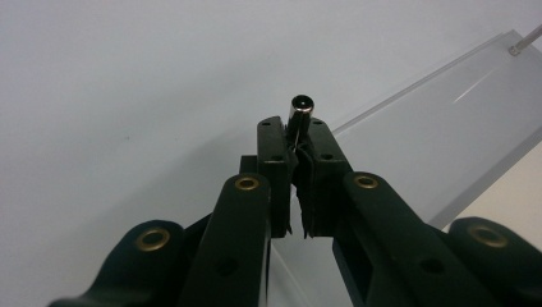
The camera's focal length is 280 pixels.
The estimate for the length of the small silver cylindrical standoff near column 302, row 108 is 0.7 inches.
The camera sees the small metal pin near column 514, row 50 at a depth of 8.9 inches.
